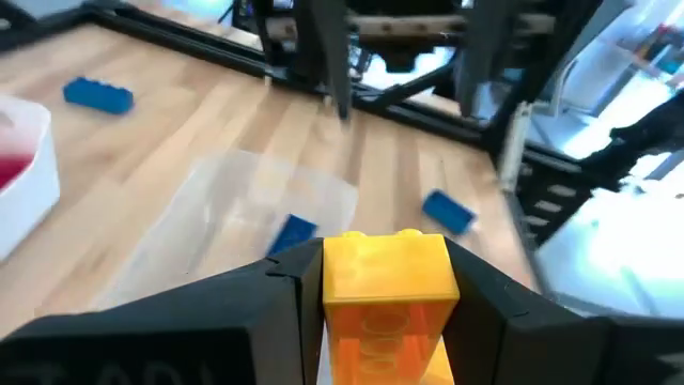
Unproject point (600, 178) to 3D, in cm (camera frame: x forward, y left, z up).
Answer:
(66.6, -49.5, 3.5)

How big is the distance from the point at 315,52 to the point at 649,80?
416.0cm

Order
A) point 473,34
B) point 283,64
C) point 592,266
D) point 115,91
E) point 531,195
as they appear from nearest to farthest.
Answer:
point 473,34
point 283,64
point 115,91
point 531,195
point 592,266

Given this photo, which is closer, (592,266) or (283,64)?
(283,64)

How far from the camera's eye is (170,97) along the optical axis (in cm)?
49.1

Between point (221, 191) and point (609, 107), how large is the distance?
165.33 inches

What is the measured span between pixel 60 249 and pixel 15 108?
122mm

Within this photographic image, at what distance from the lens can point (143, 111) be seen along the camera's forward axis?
45.2cm

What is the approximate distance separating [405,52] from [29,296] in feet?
1.061

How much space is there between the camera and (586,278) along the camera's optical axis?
2003 mm

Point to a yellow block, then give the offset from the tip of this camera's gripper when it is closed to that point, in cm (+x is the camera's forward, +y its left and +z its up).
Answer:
(386, 288), offset (-2.3, 0.0, -0.4)

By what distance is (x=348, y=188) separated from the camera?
0.457m

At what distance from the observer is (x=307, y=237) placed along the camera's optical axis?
0.340 m

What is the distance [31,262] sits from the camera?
27.3 centimetres

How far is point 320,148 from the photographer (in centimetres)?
50.8

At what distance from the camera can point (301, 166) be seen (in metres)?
0.463

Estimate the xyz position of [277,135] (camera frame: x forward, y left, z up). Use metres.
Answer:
(0.500, 0.099, 0.087)

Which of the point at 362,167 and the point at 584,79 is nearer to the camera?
the point at 362,167
